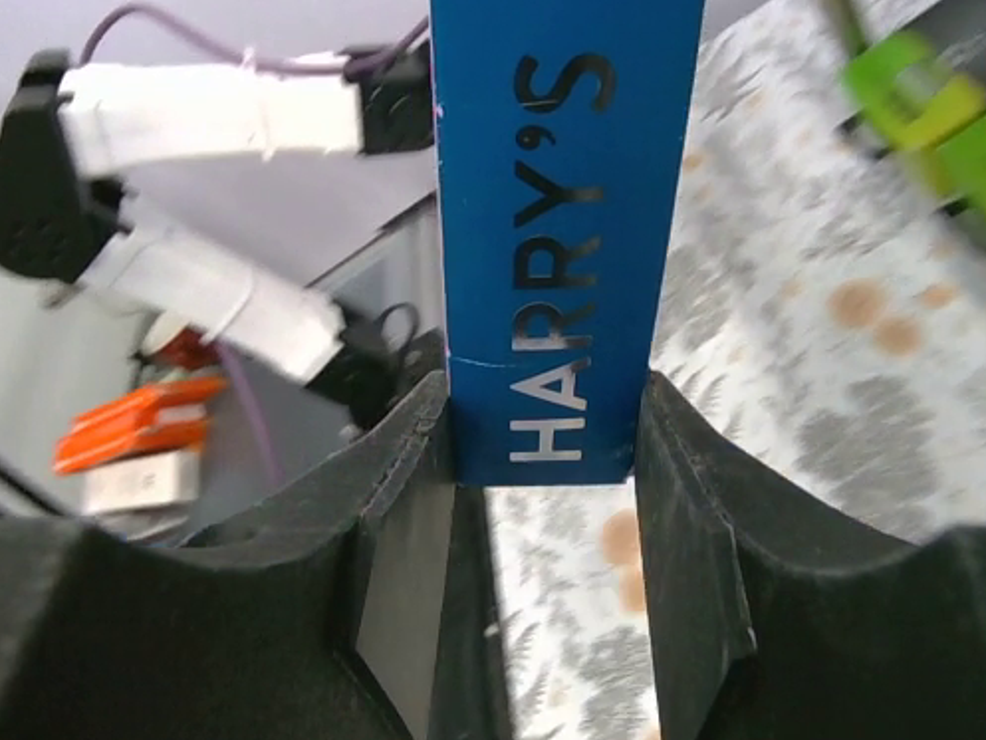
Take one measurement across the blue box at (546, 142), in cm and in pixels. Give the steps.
Real span ≈ 3.2 cm
Edges: (437, 142), (681, 142)
Span in pixels = 681 - 437 = 244 px
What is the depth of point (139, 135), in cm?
49.3
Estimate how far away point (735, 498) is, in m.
0.09
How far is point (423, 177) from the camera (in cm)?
94.2
